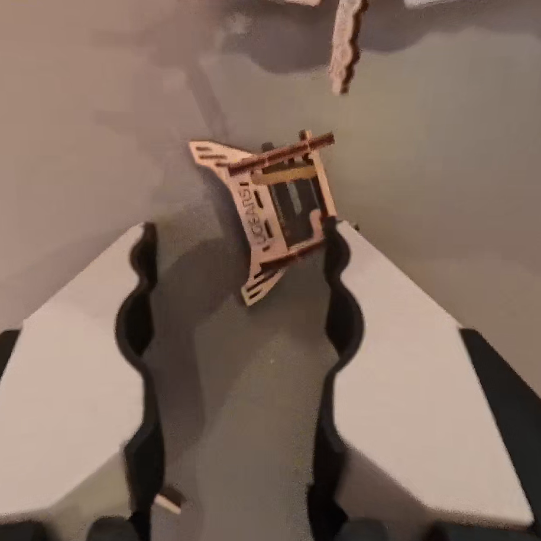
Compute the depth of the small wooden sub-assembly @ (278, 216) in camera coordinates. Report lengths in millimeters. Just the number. 158
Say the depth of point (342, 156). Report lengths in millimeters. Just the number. 177
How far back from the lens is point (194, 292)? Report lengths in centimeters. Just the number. 16.0
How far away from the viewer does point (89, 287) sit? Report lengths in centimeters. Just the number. 10.1
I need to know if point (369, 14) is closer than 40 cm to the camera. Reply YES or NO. YES.
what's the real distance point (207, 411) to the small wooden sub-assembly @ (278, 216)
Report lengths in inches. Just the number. 2.9
